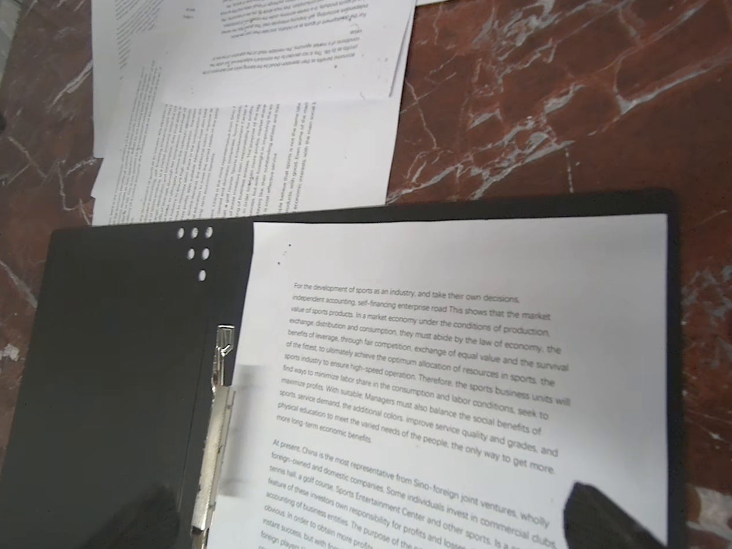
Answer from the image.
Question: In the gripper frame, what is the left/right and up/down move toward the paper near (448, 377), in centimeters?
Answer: 4.0cm to the right / 3.4cm down

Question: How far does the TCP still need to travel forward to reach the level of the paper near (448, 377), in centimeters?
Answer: 8.2cm

